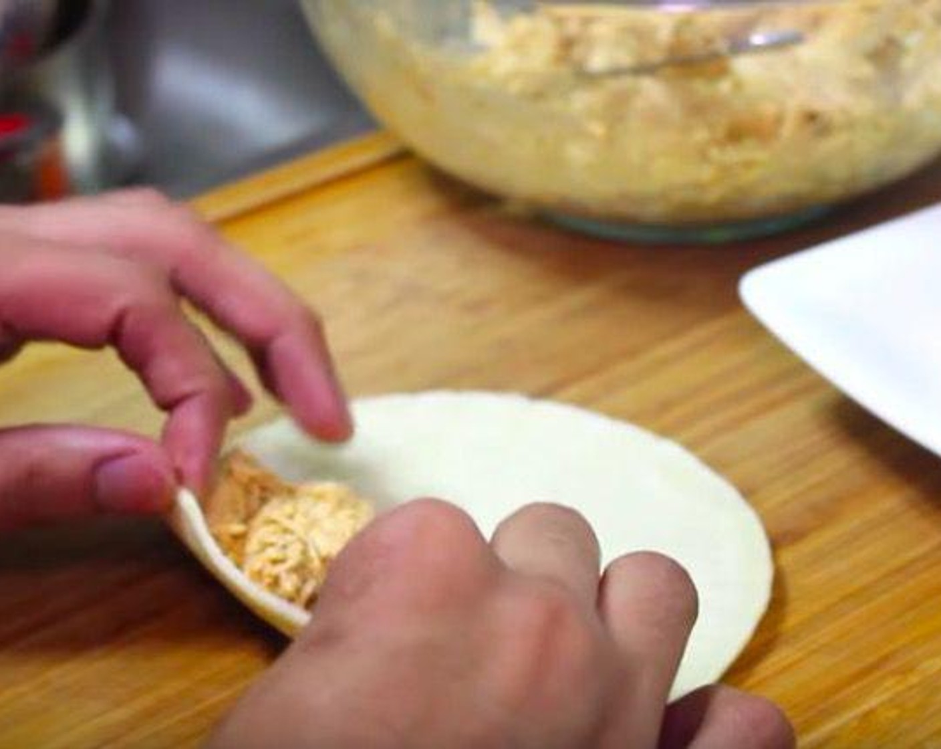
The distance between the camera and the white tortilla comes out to 64.4cm.
